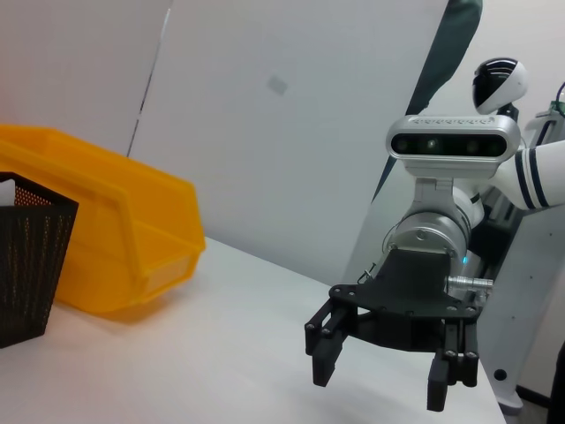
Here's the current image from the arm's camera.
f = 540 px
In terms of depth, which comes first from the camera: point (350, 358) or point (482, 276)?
point (350, 358)

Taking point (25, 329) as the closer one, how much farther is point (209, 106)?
46.2 cm

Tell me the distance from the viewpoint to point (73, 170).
45.0 cm

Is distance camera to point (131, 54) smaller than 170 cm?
yes

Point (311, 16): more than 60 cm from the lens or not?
yes

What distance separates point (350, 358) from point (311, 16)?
52.4 cm

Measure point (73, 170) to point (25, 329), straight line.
13.2 cm

